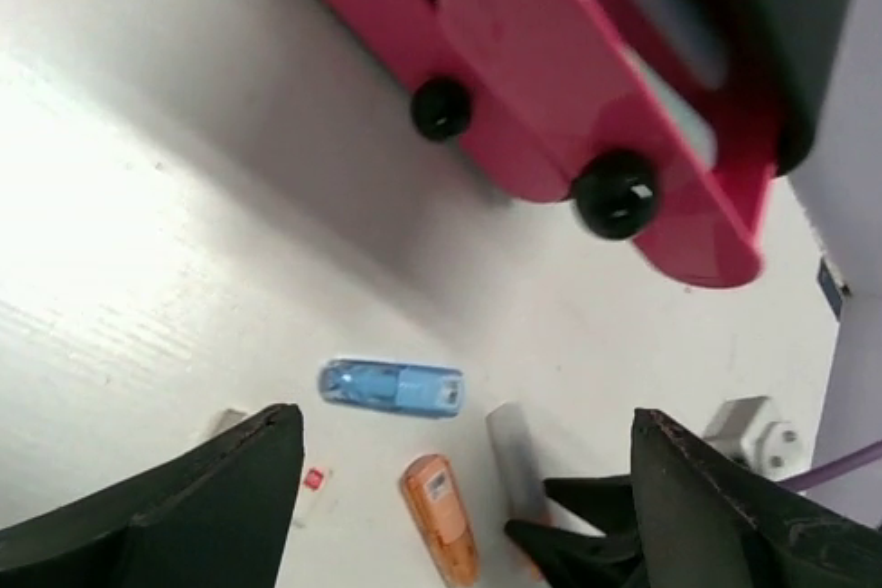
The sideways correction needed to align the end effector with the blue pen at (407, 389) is 3.7 centimeters left.
